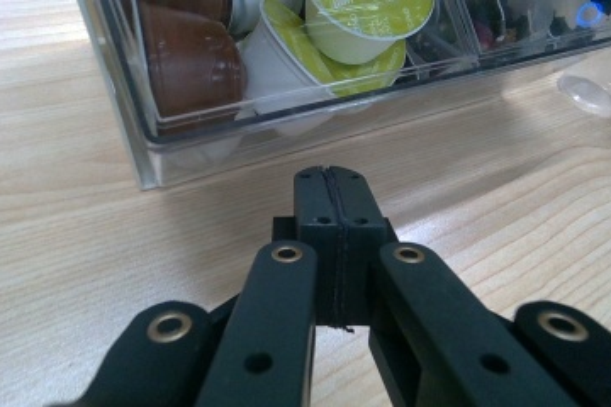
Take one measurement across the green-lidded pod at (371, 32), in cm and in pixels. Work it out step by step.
Real size ≈ 4.1 cm
Edges: (308, 32), (416, 32)
Size in the image = 416 - 308 = 108 px
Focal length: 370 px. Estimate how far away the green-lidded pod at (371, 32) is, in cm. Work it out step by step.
Distance from the camera = focal length * real size / size in the image = 370 * 4.1 / 108 = 14.0 cm
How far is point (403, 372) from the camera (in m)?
0.070
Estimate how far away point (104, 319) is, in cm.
14.4
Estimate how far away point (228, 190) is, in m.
0.186
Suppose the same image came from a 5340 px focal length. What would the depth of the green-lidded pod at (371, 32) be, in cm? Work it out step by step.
Distance from the camera = focal length * real size / size in the image = 5340 * 4.1 / 108 = 202.7 cm
